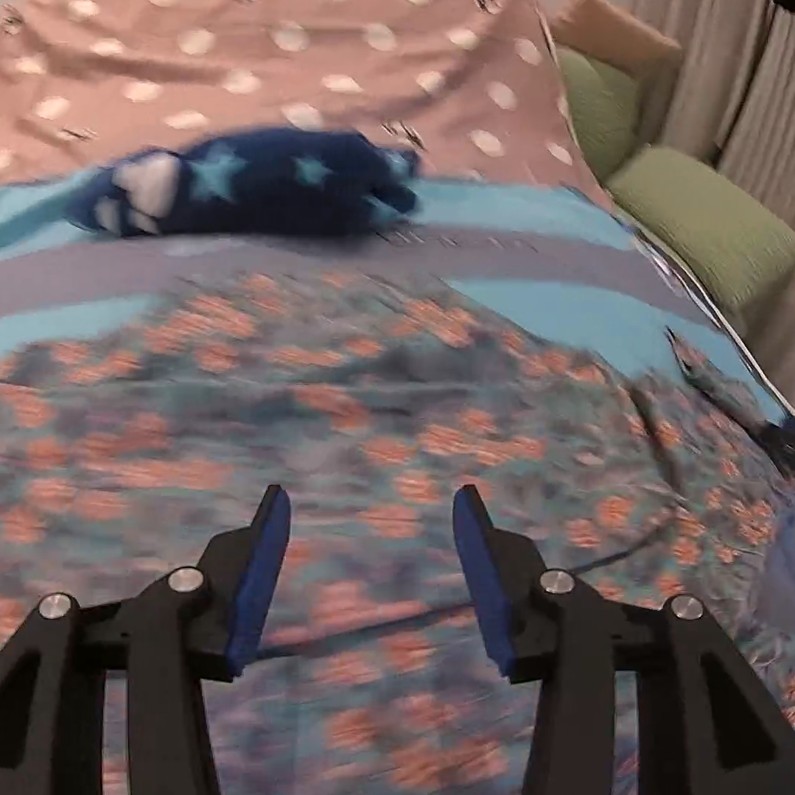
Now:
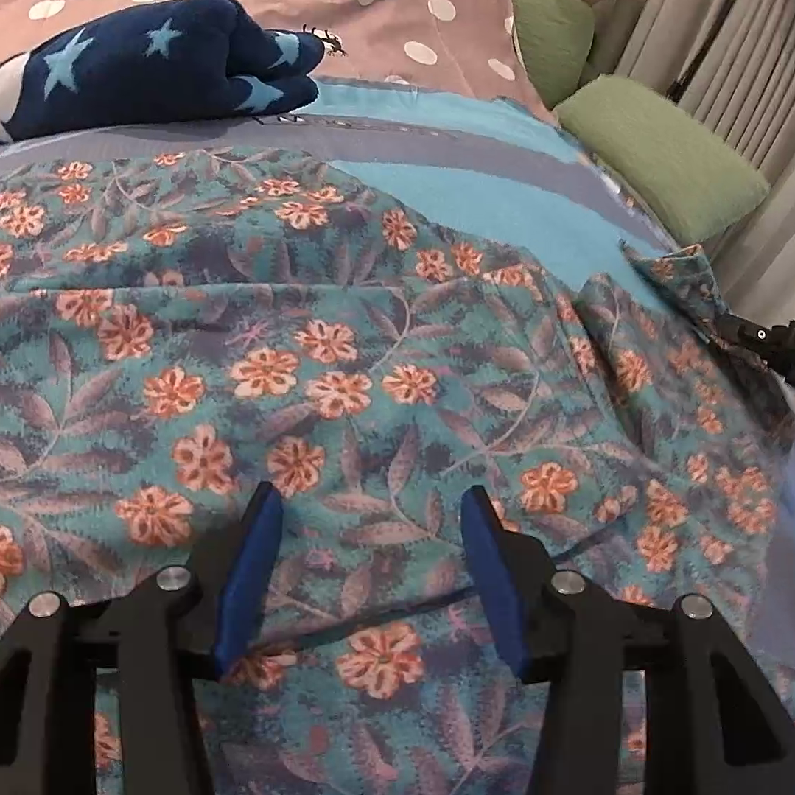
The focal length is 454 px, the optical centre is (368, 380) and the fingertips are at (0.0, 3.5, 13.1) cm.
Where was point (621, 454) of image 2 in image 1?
[659, 489]
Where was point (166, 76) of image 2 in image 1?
[310, 200]
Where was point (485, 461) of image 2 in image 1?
[577, 495]
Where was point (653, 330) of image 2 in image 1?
[686, 402]
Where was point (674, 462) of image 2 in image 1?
[696, 495]
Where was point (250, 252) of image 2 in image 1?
[422, 362]
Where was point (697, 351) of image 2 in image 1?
[723, 417]
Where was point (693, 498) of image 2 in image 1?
[710, 519]
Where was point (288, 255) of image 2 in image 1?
[446, 364]
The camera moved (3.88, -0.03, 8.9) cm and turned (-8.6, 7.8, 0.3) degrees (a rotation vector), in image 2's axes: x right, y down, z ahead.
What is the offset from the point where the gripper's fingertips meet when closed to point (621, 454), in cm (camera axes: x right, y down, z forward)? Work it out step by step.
Match in image 1: (659, 489)
Lens distortion: too large to triangulate
Depth ~ 14.9 cm
Right of the camera ~ 9.4 cm
Down from the camera ~ 2.8 cm
Offset = (right, down, depth) - fingertips = (9.4, 2.8, 14.9) - (0.0, 3.5, 13.1) = (9.4, -0.7, 1.8) cm
Would closing now pinch that exact spot? no
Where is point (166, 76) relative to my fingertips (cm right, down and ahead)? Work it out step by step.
Match in image 1: (310, 200)
Lens distortion: too large to triangulate
Depth ~ 21.4 cm
Right of the camera ~ -12.6 cm
Down from the camera ~ -18.8 cm
Offset = (right, down, depth) - fingertips = (-12.6, -18.8, 21.4) - (0.0, 3.5, 13.1) = (-12.6, -22.3, 8.3) cm
Would closing now pinch that exact spot? no
